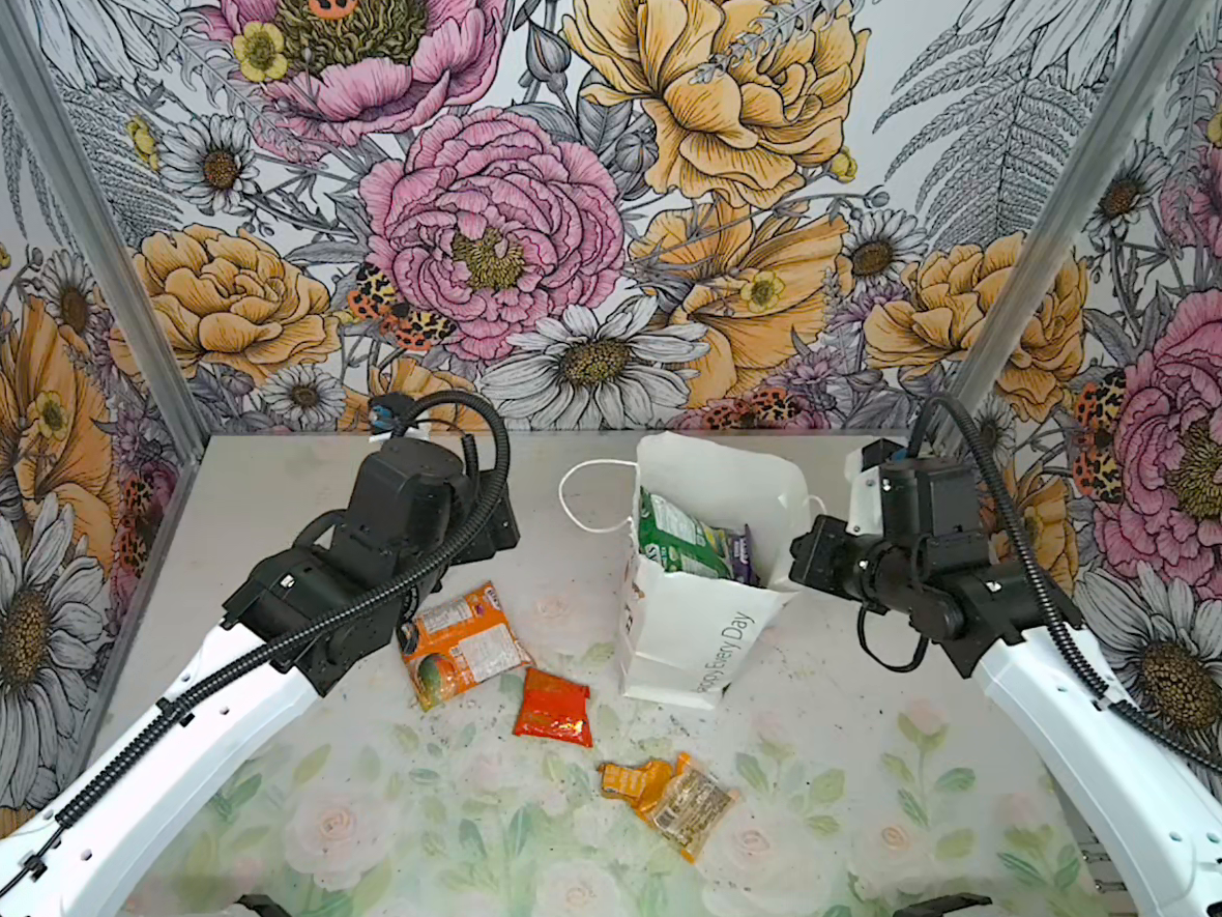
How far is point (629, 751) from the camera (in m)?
0.913
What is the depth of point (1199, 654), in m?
0.810
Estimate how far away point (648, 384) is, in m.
1.201
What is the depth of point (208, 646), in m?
0.466
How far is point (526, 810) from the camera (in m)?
0.868
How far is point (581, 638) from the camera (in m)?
1.013
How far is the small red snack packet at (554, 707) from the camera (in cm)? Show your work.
Actual size: about 9.2 cm
Edge pixels: (516, 701), (592, 713)
Size in the image = sqrt((592 - 516)^2 + (713 - 701)^2) = 77 px
Focal length: about 790 px
Depth = focal length * actual size / size in the image = 790 * 9.2 / 77 = 94.4 cm
